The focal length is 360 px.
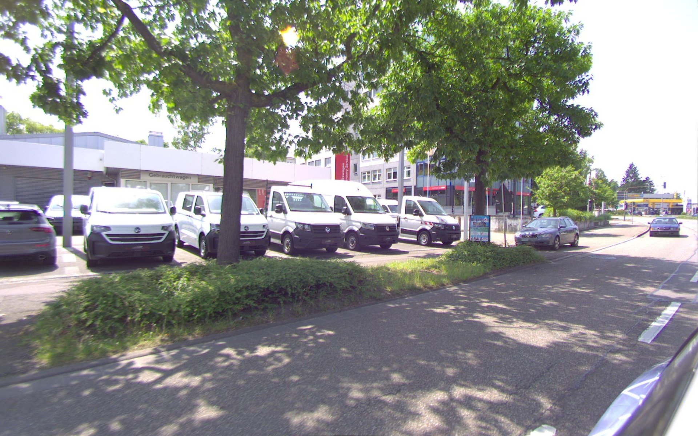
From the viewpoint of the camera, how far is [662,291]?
7.24m

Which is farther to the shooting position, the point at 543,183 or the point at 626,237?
the point at 543,183

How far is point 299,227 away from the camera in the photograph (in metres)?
11.8

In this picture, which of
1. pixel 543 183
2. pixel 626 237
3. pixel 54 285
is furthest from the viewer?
pixel 543 183

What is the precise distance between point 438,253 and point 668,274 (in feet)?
21.7

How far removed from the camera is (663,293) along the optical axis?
277 inches

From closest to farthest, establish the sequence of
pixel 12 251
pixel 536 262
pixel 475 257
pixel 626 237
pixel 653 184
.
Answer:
1. pixel 12 251
2. pixel 475 257
3. pixel 536 262
4. pixel 626 237
5. pixel 653 184

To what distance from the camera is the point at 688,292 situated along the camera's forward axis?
715 cm

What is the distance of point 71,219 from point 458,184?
38.6 metres

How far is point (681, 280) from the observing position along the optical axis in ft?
28.0

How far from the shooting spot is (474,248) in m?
11.1

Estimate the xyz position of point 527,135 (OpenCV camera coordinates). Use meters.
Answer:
(7.16, -2.95, 14.13)

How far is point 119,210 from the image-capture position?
933 cm

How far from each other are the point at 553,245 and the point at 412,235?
612 centimetres

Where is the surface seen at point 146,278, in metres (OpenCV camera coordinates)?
(-3.19, 1.01, 5.81)

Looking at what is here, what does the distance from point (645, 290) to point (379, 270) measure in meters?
5.49

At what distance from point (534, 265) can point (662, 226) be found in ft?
71.1

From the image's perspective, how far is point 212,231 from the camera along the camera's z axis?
21.8 ft

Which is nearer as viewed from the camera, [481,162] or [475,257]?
[475,257]

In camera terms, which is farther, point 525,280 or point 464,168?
point 464,168

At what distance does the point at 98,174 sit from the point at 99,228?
15442 mm

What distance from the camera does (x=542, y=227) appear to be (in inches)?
637

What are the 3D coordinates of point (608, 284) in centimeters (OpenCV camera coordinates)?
(581, 150, 794)
